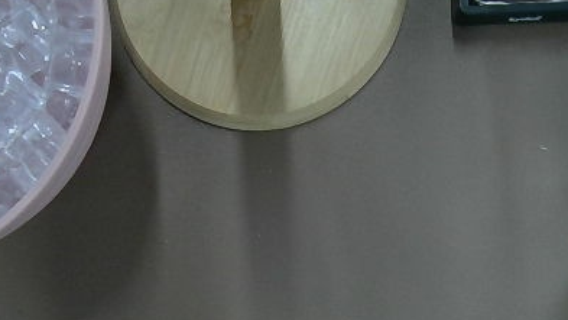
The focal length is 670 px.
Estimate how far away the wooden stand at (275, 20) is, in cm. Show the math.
Actual span ≈ 14.4 cm
Endpoints: (117, 20), (399, 20)
Span in pixels = 399 − 117 = 282 px
Depth = focal length × actual span ÷ span in pixels = 670 × 14.4 ÷ 282 = 34.2 cm
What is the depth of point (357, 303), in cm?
34.6
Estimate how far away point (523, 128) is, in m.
0.343
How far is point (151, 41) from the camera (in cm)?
34.3
